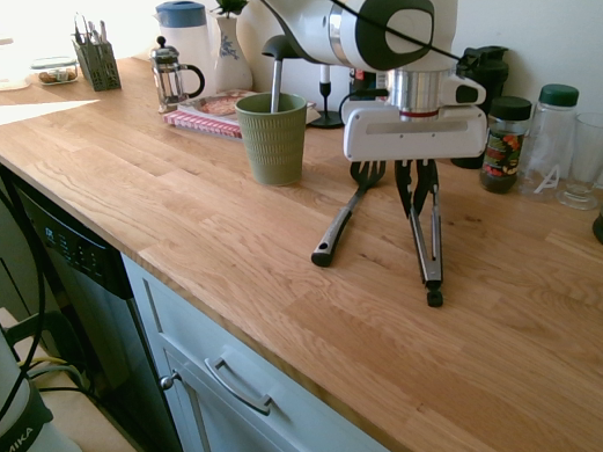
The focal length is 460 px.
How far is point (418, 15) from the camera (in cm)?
49.6
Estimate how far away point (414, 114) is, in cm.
59.7
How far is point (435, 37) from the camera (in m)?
0.546
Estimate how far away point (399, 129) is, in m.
0.620
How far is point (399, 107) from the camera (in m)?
0.606
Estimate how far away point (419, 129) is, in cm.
62.1
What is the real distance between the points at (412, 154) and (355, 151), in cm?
7.9
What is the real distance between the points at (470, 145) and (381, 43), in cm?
21.7
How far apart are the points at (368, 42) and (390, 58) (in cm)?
3.2
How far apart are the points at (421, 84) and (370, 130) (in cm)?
9.3
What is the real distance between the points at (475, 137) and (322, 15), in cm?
26.0
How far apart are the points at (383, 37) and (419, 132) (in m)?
0.168
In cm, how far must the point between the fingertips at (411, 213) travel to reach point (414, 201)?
2.4
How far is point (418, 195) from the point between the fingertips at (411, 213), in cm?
3.7
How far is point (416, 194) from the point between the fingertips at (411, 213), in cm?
3.9
